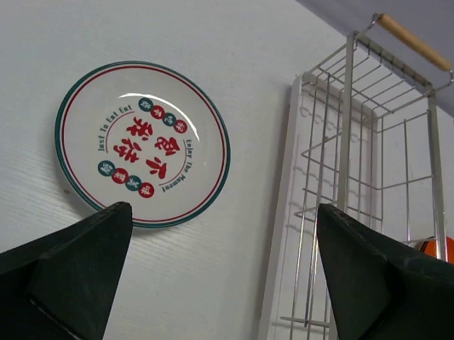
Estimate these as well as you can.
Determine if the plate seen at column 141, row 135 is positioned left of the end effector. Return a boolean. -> True
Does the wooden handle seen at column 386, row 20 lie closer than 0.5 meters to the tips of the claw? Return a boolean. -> True
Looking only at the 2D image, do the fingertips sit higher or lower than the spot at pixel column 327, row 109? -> Lower.
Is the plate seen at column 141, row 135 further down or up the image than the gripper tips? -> Up.
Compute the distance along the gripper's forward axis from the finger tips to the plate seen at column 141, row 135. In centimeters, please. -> 20.1 centimeters.
